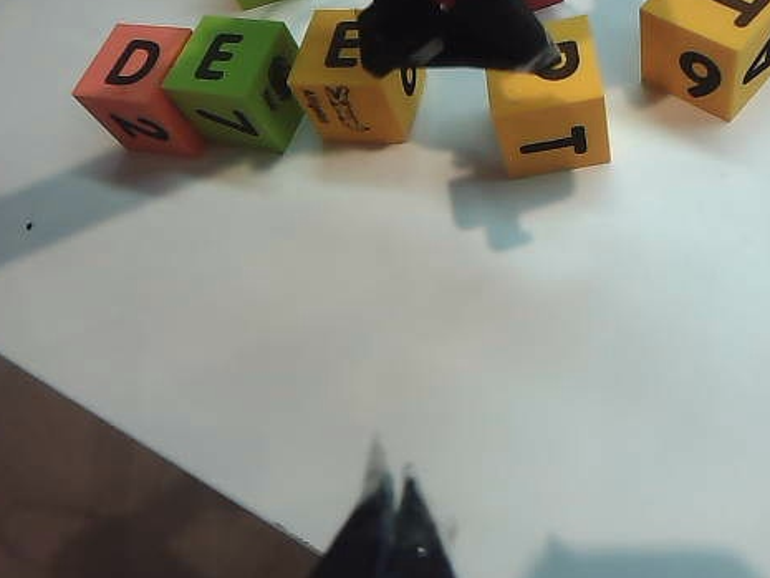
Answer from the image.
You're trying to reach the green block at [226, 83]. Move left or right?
Should be left.
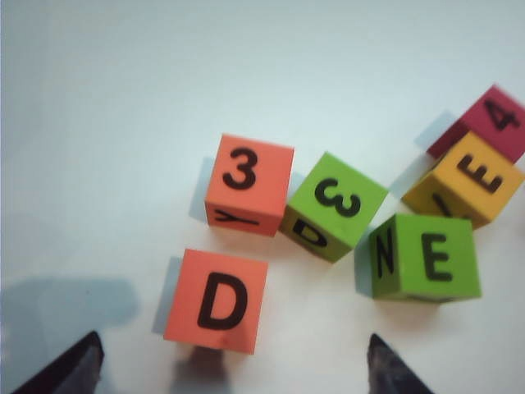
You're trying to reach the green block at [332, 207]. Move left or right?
Should be right.
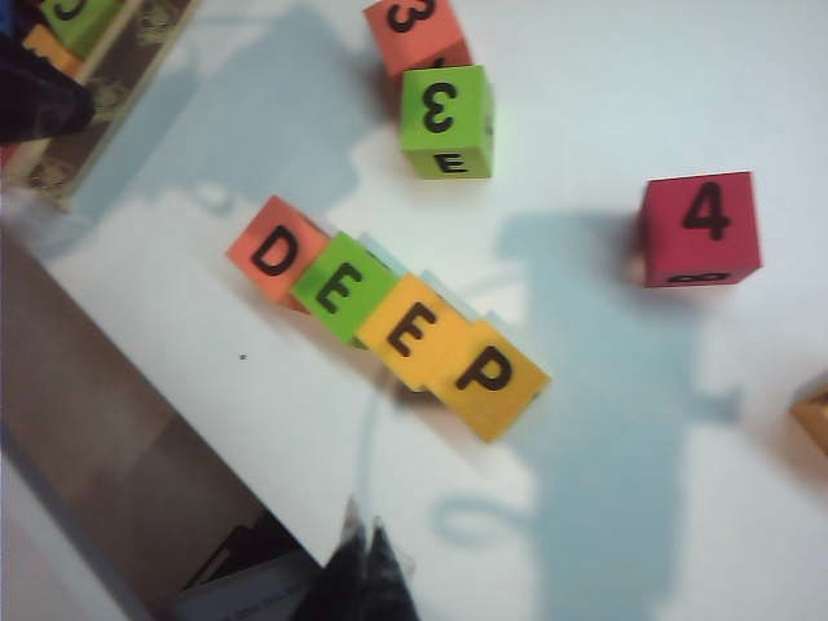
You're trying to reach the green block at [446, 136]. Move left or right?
Should be right.
